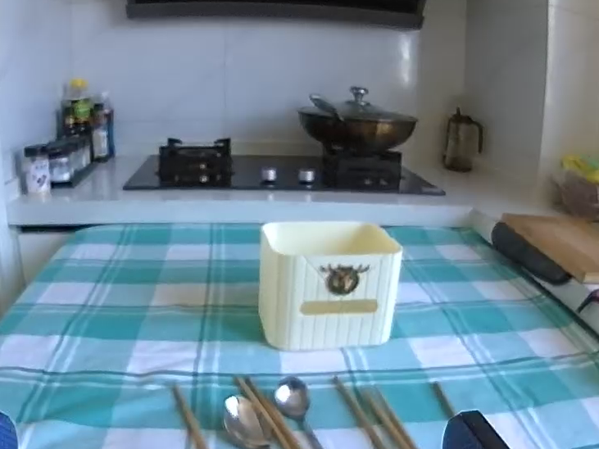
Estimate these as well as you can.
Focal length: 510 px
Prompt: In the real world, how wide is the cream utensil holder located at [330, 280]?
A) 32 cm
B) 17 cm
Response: B)

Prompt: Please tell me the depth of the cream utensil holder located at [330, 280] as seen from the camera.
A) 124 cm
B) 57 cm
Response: B)

